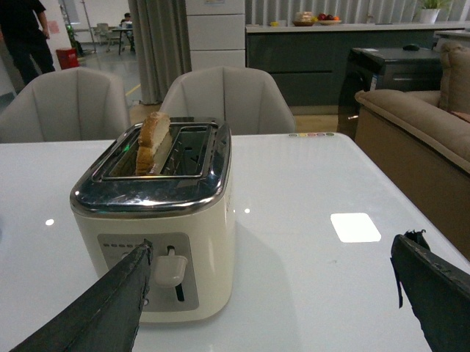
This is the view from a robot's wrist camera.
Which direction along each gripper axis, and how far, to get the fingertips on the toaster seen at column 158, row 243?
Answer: left 3.1 in, down 4.4 in, forward 4.8 in
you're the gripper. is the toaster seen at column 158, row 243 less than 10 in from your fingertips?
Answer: yes
